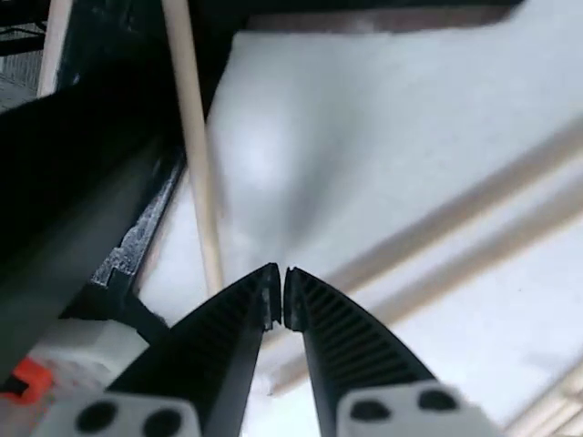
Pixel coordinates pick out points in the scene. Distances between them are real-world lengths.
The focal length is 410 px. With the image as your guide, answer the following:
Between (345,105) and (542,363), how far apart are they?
113 mm

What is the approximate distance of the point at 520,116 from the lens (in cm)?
10.8

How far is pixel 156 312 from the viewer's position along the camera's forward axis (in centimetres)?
16.0

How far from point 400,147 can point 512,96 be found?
0.030 metres

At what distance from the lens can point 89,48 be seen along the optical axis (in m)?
0.112

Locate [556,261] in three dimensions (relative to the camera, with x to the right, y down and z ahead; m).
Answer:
(0.078, 0.013, 0.125)

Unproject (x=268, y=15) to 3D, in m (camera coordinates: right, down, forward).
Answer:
(-0.008, -0.052, 0.105)

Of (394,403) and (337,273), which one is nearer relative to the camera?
(394,403)

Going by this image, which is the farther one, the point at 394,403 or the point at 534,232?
the point at 534,232

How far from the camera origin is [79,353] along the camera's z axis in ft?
0.470

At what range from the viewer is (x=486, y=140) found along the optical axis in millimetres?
111

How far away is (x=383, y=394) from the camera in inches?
3.08

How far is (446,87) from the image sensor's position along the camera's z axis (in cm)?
10.7

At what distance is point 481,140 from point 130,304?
0.438ft

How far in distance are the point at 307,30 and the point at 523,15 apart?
5.1 cm

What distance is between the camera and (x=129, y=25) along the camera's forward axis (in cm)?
10.8

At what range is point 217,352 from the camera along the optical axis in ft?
0.306

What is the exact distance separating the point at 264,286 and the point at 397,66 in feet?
0.231

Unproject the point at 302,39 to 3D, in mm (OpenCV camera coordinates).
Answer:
(1, -46, 106)
